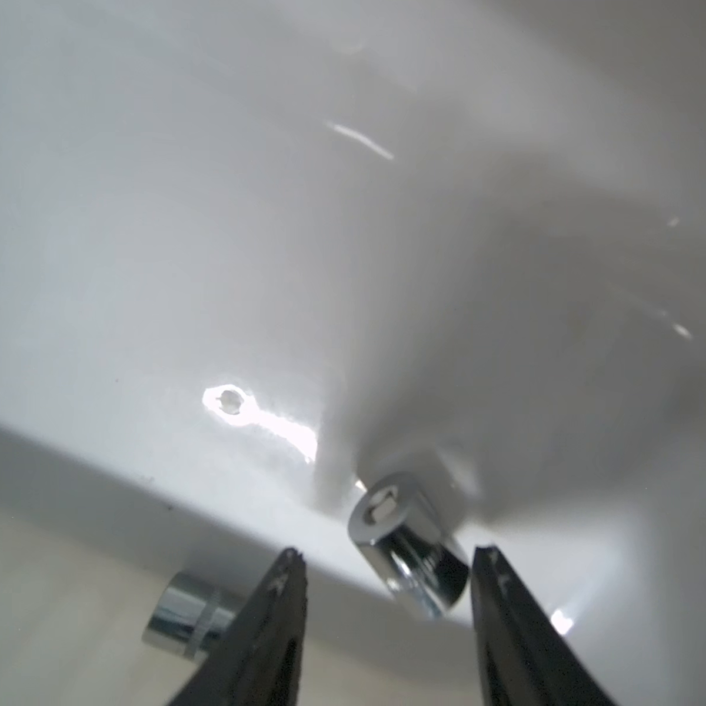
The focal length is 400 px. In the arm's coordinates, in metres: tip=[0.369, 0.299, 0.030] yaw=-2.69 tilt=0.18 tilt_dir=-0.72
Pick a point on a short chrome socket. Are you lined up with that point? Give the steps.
Short chrome socket: pixel (407, 549)
Spot straight below the gripper: (377, 568)
Error right in the image ≈ 0.007 m
Error up in the image ≈ 0.005 m
Image right, in the arm's axes = (cos(yaw), sin(yaw)) = (cos(-2.69), sin(-2.69)) = (-0.900, -0.436)
Image up, in the arm's axes = (-sin(yaw), cos(yaw)) = (0.436, -0.900)
Move = error right × image right + error up × image up = 0.007 × (-0.900, -0.436) + 0.005 × (0.436, -0.900) = (-0.004, -0.008) m
Target = tip + move = (0.369, 0.299) + (-0.004, -0.008) = (0.365, 0.291) m
Distance to move = √((-0.004)² + (-0.008)²) = 0.009 m
Lined up (within 0.02 m)? 0.009 < 0.02, so yes
